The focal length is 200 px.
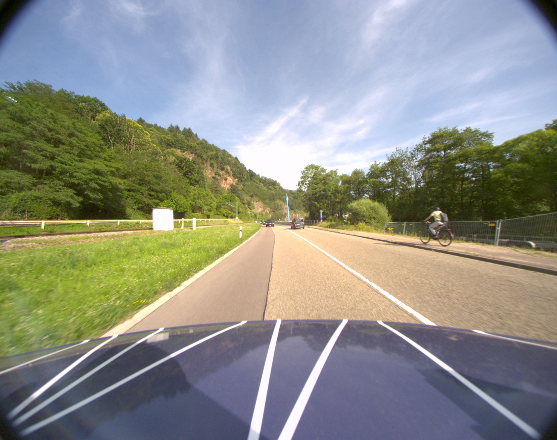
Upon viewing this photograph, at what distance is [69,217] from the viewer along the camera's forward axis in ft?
75.1

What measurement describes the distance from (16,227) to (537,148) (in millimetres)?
45256

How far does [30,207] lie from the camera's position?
18997 mm

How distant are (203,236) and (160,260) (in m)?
9.17

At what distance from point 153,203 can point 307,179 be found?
39.2m

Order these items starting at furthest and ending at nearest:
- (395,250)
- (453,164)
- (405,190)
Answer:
(405,190), (453,164), (395,250)

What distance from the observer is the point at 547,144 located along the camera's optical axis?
17.3 metres

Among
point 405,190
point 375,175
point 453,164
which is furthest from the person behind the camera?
point 375,175

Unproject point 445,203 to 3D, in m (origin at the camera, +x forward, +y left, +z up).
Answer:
(21.33, -18.11, 2.01)

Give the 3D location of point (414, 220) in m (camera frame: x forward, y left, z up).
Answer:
(27.75, -19.10, 0.22)

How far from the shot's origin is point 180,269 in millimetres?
6196

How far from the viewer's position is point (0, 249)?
8244 millimetres

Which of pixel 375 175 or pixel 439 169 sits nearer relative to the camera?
pixel 439 169

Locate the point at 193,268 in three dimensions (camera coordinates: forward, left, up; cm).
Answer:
(605, 267, -143)

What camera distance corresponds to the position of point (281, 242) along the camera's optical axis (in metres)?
14.8

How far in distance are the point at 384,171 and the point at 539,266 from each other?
33855 millimetres

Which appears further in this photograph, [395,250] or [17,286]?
[395,250]

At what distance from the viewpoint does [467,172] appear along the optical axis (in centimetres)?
2206

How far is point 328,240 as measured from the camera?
14619mm

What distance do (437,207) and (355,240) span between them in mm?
15199

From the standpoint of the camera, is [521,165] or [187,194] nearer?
[521,165]

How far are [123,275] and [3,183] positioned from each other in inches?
974

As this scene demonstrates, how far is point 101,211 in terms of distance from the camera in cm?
2986
